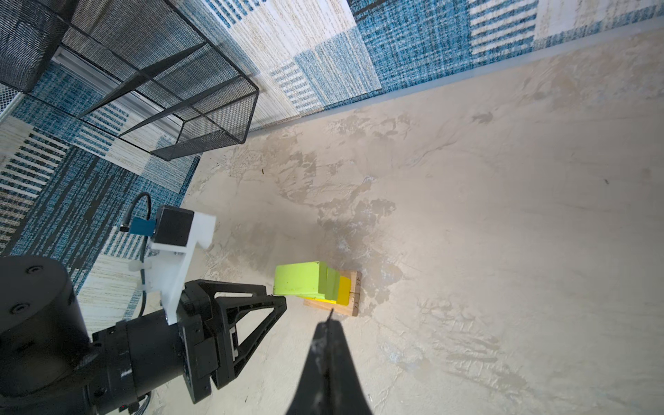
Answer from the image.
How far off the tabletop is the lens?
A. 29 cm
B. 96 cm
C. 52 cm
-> A
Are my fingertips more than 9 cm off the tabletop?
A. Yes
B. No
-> A
